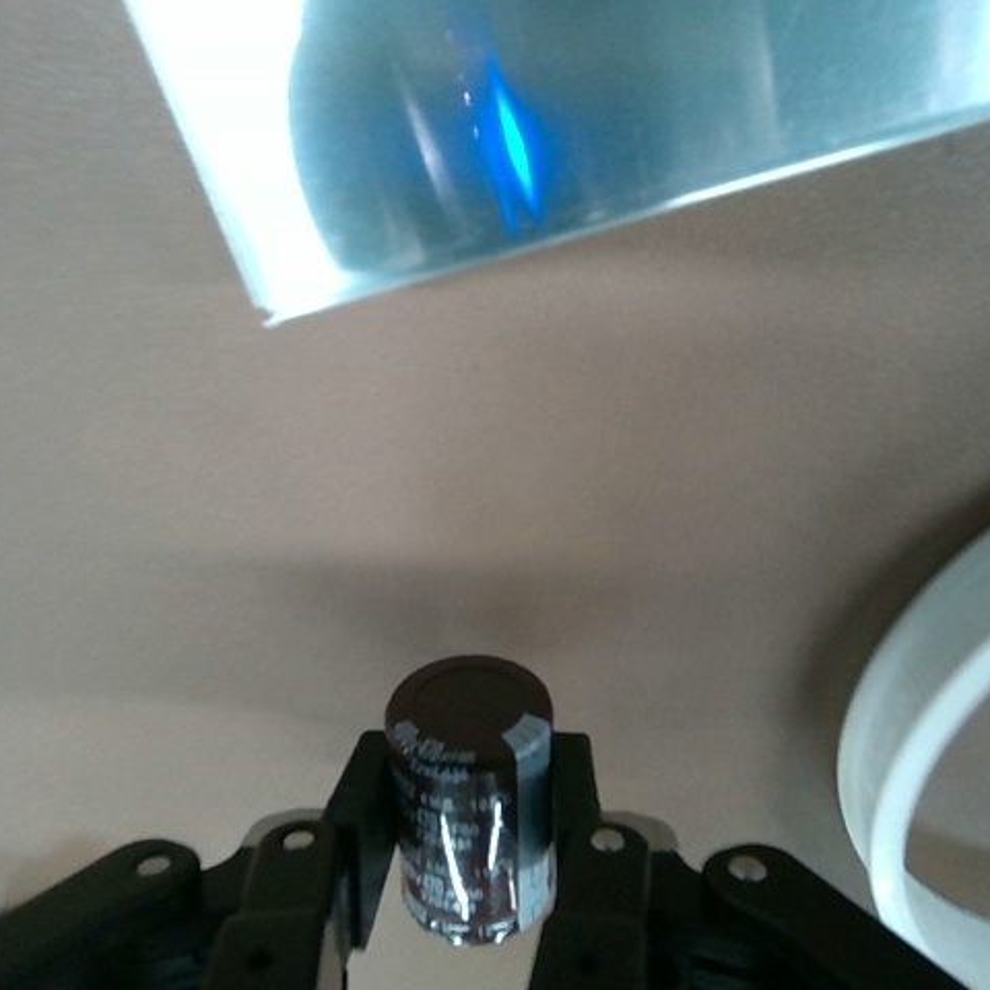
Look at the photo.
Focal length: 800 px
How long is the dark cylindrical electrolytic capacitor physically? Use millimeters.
51
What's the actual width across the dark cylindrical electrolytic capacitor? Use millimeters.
26
